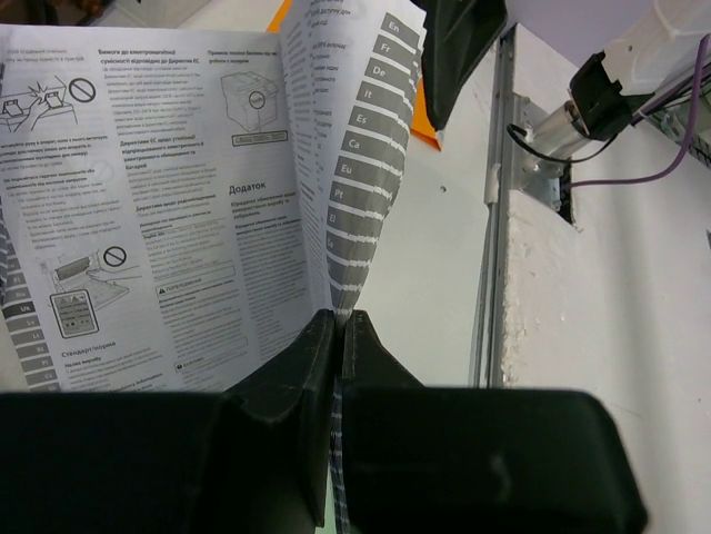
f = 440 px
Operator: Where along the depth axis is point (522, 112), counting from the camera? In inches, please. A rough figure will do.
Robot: 26 in
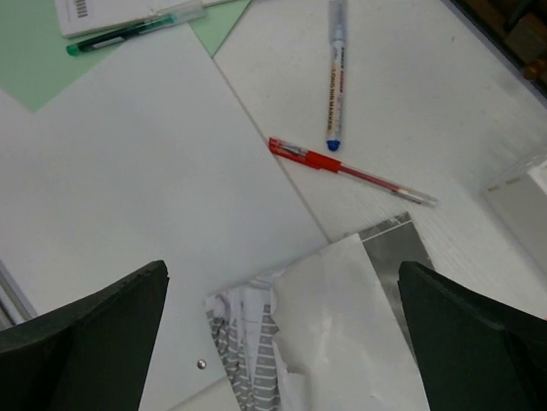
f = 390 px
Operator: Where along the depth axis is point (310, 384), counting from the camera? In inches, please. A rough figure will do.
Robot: 11 in
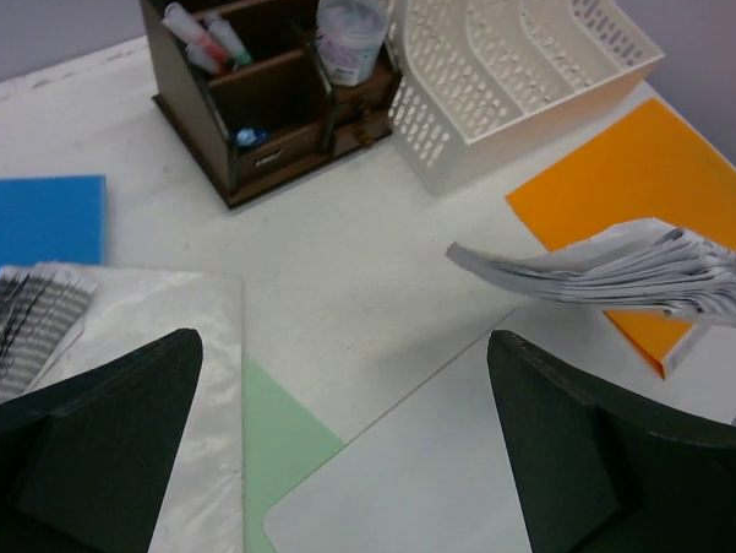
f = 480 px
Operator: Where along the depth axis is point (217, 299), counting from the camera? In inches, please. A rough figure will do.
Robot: 16 in
